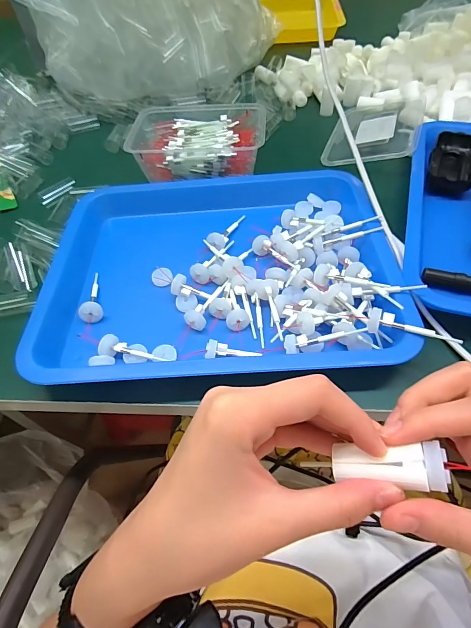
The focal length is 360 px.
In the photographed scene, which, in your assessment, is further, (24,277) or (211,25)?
(211,25)

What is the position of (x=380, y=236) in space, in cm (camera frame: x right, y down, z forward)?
(14.2, -7.5, 34.6)

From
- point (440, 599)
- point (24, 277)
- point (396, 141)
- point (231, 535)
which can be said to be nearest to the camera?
point (231, 535)

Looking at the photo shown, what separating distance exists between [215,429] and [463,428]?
0.347 ft

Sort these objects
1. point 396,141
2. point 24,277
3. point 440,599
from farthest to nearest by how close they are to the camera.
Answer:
1. point 396,141
2. point 24,277
3. point 440,599

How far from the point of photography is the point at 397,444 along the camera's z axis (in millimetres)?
159

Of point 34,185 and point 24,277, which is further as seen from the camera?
point 34,185

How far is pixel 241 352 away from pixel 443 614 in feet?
0.929

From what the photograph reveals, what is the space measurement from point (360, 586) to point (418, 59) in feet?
2.449

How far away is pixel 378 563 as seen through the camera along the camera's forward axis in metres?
0.333

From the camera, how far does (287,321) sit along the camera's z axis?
1.023ft

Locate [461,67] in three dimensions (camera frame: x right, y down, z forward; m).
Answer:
(0.347, -0.379, 0.545)

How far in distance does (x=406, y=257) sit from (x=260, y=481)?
0.261 meters

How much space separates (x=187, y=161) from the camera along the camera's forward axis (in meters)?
0.434

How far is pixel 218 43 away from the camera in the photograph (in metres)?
0.569

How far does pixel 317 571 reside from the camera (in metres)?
0.325

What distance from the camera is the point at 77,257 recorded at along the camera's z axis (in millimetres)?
378

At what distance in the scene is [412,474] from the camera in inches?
6.04

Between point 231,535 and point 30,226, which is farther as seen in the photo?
point 30,226

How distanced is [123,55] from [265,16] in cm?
33.0

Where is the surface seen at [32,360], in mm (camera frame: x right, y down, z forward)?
(-167, 38, 292)

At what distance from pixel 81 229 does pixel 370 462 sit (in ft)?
1.202

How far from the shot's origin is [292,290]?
34.0cm
